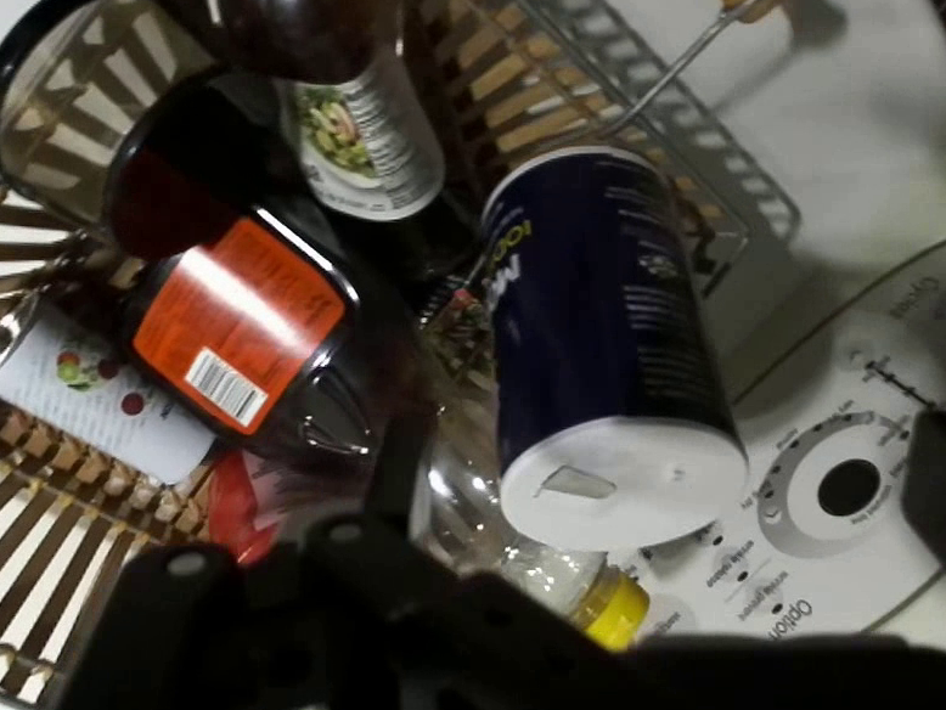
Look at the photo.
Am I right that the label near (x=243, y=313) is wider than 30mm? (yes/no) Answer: Yes
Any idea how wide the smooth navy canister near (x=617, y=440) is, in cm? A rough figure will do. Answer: Roughly 7cm.
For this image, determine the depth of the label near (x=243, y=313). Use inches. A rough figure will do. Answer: About 13in from the camera.
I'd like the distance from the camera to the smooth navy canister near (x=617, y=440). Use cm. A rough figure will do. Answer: I'd estimate 29cm.
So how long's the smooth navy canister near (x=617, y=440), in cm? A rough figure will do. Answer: It measures roughly 15cm.
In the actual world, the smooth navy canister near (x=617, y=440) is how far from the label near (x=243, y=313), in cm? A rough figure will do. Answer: Straight line: 15cm.
